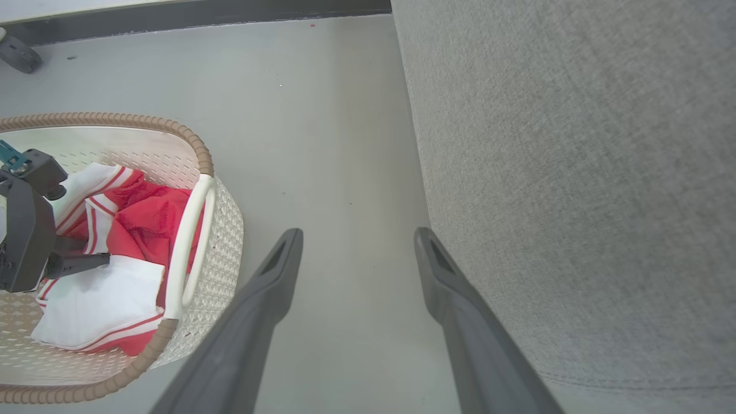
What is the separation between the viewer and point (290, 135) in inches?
15.95

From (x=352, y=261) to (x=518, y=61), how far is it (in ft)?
0.887

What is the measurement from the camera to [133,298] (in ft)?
0.859

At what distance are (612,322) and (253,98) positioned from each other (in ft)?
1.577

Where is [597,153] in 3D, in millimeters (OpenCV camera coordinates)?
(81, -27, 97)

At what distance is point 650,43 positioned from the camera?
0.082 metres

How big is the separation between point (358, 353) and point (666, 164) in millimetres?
305

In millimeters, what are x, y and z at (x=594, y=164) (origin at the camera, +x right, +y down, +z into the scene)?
(81, -23, 98)

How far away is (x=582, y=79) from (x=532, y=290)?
0.297 ft

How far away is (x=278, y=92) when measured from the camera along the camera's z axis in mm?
429

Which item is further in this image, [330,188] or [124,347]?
[330,188]

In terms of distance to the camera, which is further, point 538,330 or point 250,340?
point 538,330

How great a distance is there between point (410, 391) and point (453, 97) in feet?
0.966

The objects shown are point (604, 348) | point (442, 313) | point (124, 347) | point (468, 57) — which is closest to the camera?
point (442, 313)

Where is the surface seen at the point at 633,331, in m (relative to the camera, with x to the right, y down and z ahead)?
(0.096, 0.037, 0.098)

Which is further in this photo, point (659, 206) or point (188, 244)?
point (188, 244)

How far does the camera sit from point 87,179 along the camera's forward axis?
270 millimetres

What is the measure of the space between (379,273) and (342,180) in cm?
13.7

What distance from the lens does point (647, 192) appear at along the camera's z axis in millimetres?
86

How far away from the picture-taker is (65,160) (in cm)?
27.2

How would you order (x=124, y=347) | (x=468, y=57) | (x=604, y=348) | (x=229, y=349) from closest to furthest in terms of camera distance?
(x=229, y=349) < (x=604, y=348) < (x=468, y=57) < (x=124, y=347)

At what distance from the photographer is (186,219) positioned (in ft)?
0.693

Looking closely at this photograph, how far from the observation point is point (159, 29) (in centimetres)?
46.3
